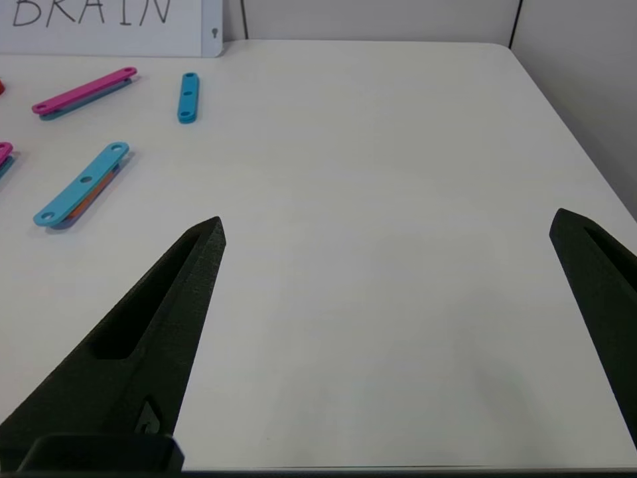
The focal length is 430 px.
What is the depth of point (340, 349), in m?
0.252
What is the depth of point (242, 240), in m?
0.321
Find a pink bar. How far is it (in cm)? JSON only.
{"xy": [105, 81], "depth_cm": 50.3}
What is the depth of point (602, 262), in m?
0.101
